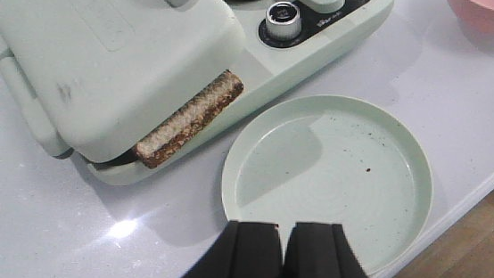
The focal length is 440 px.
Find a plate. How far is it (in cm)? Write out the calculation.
Pixel: (319, 159)
Endpoints: (234, 141), (429, 209)
Apparent span = √((429 − 234)² + (209 − 141)²) = 207 px
Real span ≈ 18.3 cm
Distance = focal length × real span / apparent span = 440 × 18.3 / 207 = 38.9 cm
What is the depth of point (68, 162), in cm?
43.8
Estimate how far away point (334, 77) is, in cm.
47.1
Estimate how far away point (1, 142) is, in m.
0.456
